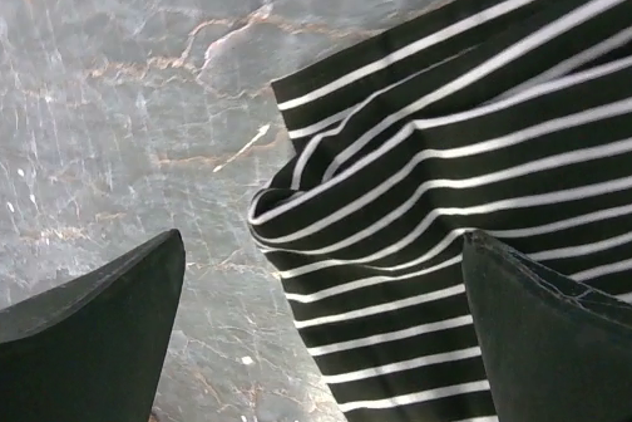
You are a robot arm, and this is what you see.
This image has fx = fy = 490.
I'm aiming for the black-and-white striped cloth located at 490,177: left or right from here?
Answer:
right
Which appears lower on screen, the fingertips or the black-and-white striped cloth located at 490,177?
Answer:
the fingertips
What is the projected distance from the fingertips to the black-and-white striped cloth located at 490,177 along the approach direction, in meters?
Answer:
0.007 meters
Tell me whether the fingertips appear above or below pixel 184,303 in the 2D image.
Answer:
above
